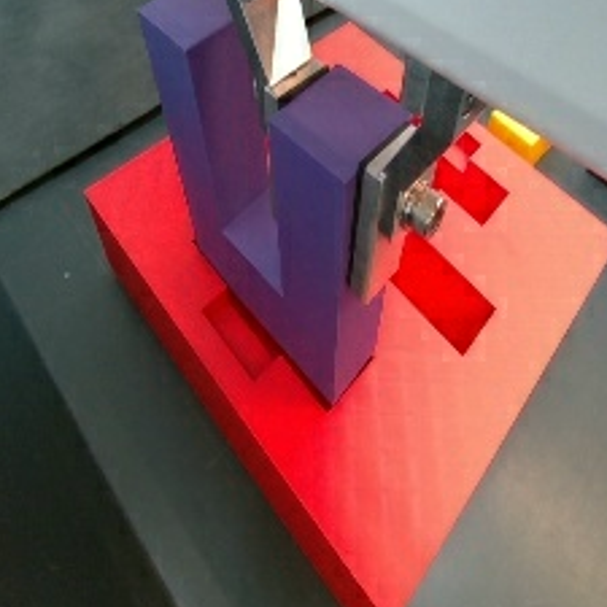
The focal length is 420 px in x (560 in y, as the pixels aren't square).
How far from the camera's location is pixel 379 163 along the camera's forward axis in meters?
0.112

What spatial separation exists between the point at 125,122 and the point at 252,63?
0.835 feet

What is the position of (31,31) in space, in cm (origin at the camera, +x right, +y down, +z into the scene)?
(-19.2, -14.4, 30.1)

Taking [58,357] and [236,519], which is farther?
[58,357]

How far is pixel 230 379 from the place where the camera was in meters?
0.197

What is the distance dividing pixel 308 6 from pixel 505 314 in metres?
0.325

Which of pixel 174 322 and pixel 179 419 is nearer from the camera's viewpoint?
pixel 174 322

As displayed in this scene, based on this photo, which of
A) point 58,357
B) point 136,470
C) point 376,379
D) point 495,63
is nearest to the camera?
point 495,63

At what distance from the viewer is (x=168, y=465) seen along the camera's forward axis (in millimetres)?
228

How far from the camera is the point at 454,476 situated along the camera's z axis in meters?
0.183

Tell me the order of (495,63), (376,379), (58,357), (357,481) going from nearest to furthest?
(495,63) < (357,481) < (376,379) < (58,357)

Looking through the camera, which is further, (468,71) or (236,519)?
(236,519)

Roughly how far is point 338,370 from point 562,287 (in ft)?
0.491

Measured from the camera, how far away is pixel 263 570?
20.8 centimetres

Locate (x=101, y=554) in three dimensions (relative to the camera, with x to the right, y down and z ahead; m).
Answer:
(-0.087, 0.081, 0.177)

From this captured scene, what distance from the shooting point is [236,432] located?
0.210 meters

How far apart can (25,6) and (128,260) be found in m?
0.184

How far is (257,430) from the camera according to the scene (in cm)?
18.7

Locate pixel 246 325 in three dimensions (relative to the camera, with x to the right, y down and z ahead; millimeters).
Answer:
(-30, 9, 225)

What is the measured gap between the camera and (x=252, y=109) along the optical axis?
0.590 feet

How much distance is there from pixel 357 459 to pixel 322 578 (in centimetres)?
5.7

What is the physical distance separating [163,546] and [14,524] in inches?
3.14

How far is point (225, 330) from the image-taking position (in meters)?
0.218
